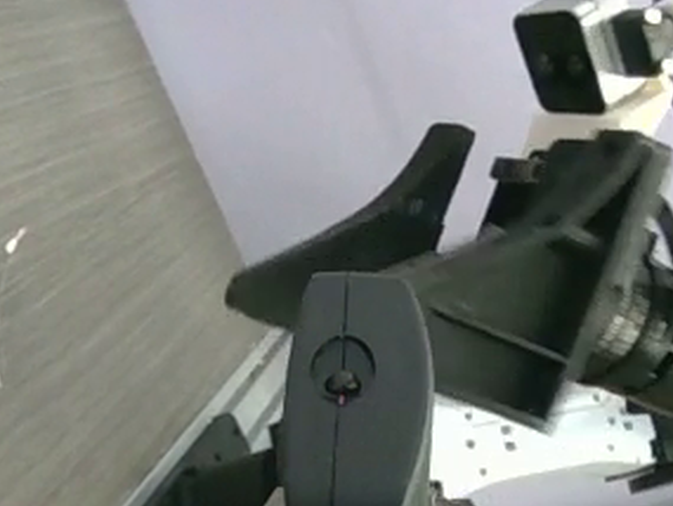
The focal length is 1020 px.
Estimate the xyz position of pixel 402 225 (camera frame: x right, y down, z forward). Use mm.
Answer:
(26, -10, 403)

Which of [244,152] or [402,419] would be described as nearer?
[402,419]

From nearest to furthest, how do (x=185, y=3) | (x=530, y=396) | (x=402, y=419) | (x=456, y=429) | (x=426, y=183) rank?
(x=402, y=419) < (x=530, y=396) < (x=426, y=183) < (x=456, y=429) < (x=185, y=3)

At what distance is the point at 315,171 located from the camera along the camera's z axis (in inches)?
33.48

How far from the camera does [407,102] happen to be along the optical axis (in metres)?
0.821

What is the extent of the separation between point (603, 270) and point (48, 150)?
407 mm

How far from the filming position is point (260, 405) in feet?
2.529

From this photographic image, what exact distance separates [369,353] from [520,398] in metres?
0.241

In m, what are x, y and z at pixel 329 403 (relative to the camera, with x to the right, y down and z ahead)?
(-0.001, 0.014, 0.091)

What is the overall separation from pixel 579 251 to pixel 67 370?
1.098 feet

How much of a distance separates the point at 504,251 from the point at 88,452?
0.319 metres

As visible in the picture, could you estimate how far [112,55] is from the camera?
758 millimetres

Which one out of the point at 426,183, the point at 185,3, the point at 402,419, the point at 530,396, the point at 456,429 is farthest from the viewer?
the point at 185,3

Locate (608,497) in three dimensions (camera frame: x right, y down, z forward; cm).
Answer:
(24.1, 21.6, 87.5)

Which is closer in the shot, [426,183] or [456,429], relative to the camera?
[426,183]

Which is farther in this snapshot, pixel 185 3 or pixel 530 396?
pixel 185 3

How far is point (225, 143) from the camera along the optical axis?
2.814ft

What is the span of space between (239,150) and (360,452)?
78.0cm

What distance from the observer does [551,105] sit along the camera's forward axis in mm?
407

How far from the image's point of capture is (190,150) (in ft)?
2.699

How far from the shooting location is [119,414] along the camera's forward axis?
59.6cm

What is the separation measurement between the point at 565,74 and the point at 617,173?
0.081 meters

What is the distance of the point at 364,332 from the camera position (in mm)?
95
